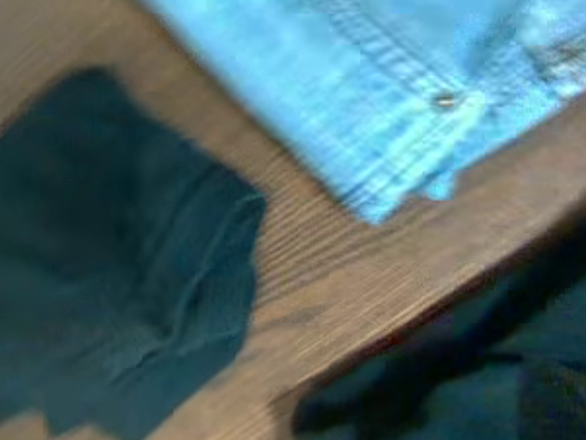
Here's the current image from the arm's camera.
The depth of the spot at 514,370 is 263mm.
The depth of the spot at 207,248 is 274mm.
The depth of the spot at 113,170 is 280mm.
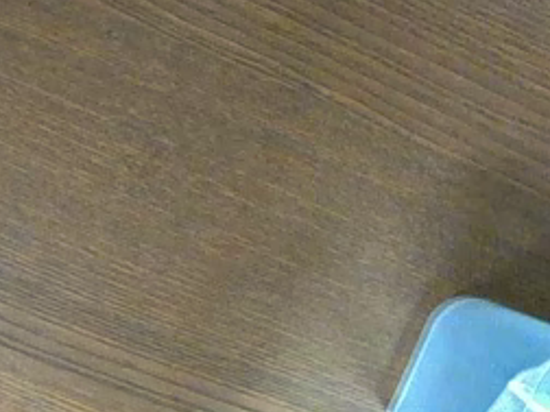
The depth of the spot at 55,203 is 316mm.
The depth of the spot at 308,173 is 330mm.
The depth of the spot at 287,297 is 335mm.
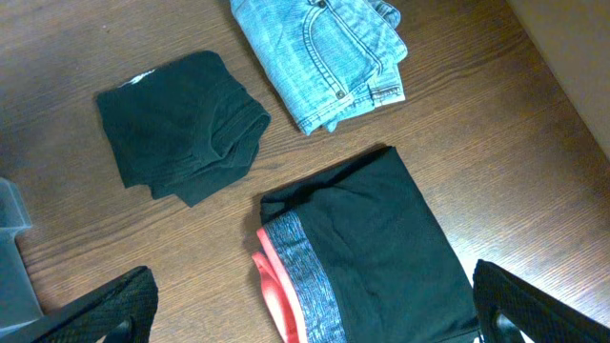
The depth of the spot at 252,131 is 351mm.
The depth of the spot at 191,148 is 329mm.
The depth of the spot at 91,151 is 359mm.
